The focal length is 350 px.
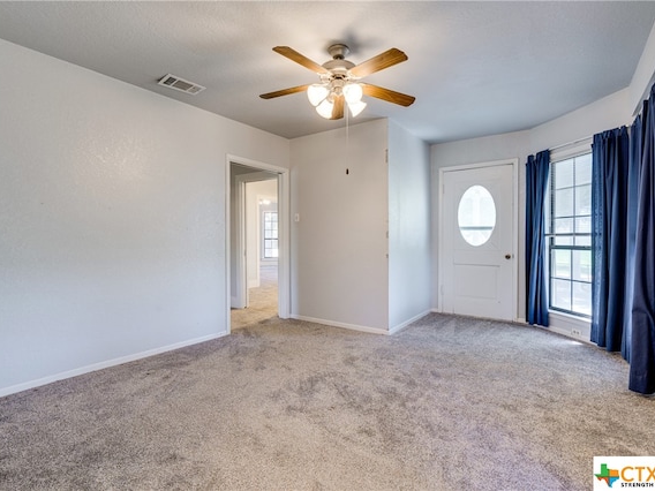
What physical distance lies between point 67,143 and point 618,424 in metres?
4.45

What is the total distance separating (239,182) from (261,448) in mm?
4400

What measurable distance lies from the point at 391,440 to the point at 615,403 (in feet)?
5.52

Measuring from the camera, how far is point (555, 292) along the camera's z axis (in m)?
4.35

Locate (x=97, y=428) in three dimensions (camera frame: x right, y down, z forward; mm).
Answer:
(-1424, 1130, 2130)

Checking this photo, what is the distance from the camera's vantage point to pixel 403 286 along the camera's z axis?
14.8 ft

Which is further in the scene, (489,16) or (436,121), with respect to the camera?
(436,121)

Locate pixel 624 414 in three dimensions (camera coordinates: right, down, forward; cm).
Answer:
(194, 110, 226)

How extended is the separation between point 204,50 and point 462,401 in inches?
127

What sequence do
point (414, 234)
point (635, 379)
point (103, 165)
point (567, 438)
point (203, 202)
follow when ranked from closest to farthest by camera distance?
point (567, 438) → point (635, 379) → point (103, 165) → point (203, 202) → point (414, 234)

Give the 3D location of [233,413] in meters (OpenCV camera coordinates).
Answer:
(-0.63, 1.13, 2.31)

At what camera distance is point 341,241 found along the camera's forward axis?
4.51m

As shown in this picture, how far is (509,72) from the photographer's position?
2961 millimetres

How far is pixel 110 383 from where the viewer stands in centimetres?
276

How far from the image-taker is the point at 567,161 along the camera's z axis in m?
4.14

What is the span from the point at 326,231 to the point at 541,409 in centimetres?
301

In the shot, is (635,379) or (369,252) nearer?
(635,379)

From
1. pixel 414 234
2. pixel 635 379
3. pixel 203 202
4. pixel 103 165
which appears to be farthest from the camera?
pixel 414 234

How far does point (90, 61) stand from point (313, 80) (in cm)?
183

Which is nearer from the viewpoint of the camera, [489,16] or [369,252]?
[489,16]

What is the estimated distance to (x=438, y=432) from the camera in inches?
81.6

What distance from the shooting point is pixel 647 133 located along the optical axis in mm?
2505

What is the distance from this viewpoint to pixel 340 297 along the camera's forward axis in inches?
179
